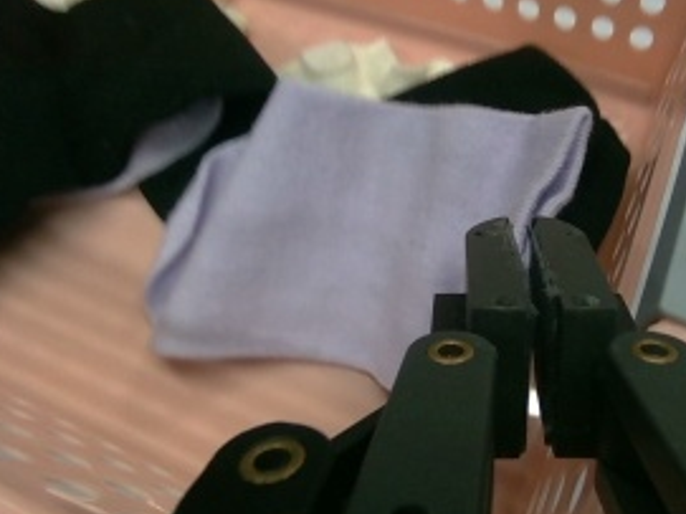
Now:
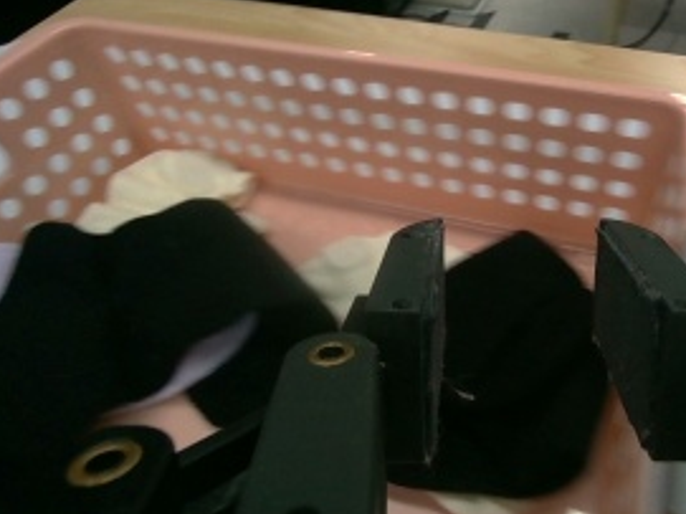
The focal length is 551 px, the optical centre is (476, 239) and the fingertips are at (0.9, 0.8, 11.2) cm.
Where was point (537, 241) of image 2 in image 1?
[546, 59]
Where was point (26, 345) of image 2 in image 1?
out of view
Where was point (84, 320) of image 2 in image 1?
[32, 95]
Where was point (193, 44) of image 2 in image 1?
out of view
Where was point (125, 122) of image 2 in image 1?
out of view
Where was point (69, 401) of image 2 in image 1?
[11, 176]
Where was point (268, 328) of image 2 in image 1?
[233, 124]
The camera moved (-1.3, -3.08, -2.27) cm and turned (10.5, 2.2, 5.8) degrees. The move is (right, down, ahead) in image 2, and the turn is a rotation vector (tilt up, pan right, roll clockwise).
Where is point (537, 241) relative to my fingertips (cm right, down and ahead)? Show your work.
In image 1: (546, 59)
Lens distortion: small
With the camera's turn undone = (546, 59) rotated by (-10.5, -2.2, -5.8) degrees = (509, 161)
Disparity in y = 161 - 241 = -80 px
Pixels from centre = 161 - 239 = -78 px
Depth = (focal length * move down - pixels from centre * move ahead) / disparity = (551 * (-3.08) - (-78) * (-2.27)) / (-80) = (-1697.08 - 177.06) / (-80) = -1874.14 / (-80) = 23.4 cm
Right of the camera = (x - centre x) * depth / focal length = (537 - 476) * 23.4 / 551 = 2.6 cm
Down from the camera = (y - centre y) * depth / focal length = (241 - 239) * 23.4 / 551 = 0.1 cm
Offset = (right, down, depth) - fingertips = (2.6, 0.1, 23.4) - (0.9, 0.8, 11.2) = (1.7, -0.7, 12.2) cm
Would the fingertips close on that exact spot? no
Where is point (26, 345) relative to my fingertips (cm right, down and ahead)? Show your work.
In image 1: out of view, so can't triangulate
Estimated depth ≈ 20.2 cm
Right of the camera ≈ -16.7 cm
Down from the camera ≈ 3.9 cm
Offset = (right, down, depth) - fingertips = (-16.7, 3.9, 20.2) - (0.9, 0.8, 11.2) = (-17.6, 3.1, 9.0) cm
Would the fingertips close on that exact spot? no
